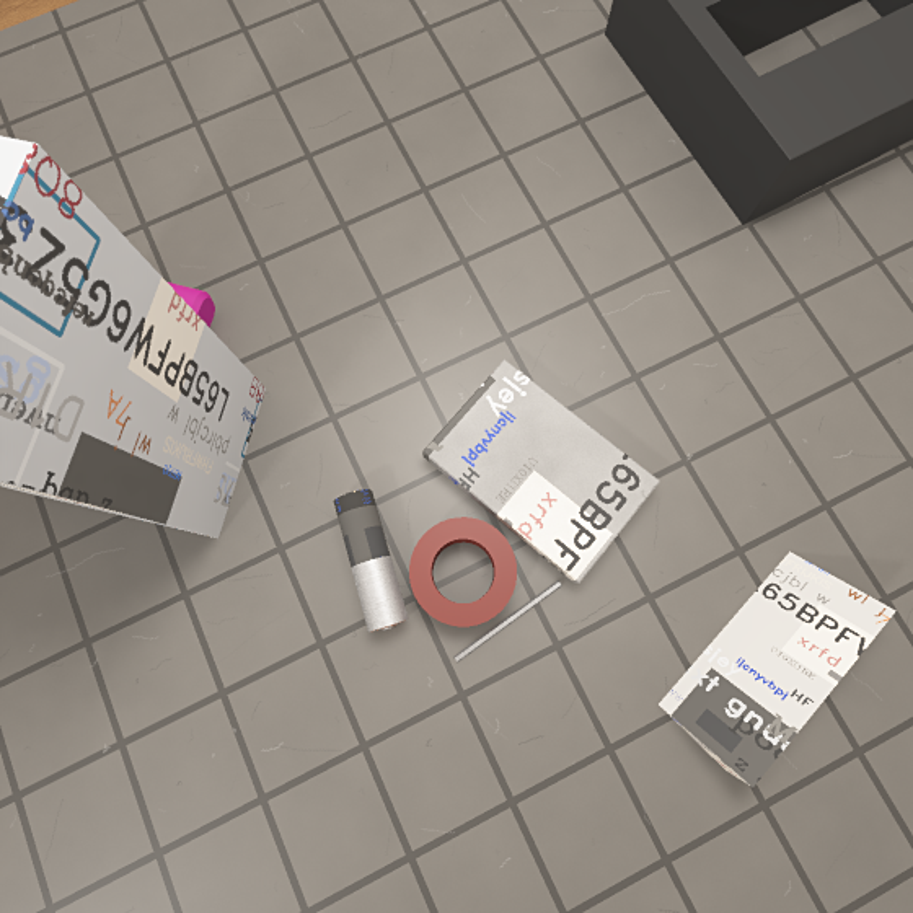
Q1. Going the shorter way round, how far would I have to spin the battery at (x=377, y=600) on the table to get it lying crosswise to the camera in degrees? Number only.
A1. 73

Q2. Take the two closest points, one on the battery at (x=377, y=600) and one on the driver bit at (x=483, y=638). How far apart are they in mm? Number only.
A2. 30

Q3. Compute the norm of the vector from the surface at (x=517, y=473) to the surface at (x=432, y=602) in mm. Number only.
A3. 79

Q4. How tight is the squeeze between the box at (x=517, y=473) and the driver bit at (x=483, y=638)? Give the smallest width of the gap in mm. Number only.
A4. 4

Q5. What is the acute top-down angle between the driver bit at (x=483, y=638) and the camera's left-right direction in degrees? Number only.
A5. 35

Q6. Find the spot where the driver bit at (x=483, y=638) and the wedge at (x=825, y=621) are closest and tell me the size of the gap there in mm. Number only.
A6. 74

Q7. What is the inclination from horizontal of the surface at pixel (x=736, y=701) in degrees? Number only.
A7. 35

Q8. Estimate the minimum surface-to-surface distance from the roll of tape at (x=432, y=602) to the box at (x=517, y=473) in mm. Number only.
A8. 7

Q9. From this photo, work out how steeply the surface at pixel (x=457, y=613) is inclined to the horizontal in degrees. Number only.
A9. 0

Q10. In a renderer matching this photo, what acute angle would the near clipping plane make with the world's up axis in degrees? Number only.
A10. 77

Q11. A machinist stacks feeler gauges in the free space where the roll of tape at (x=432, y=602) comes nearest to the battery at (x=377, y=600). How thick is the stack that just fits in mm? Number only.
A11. 6

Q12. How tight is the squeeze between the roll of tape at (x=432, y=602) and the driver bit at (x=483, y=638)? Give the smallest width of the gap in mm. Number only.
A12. 5

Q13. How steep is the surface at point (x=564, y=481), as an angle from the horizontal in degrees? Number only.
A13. 0

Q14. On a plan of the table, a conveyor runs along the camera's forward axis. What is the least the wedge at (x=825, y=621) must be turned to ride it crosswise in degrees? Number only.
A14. 45

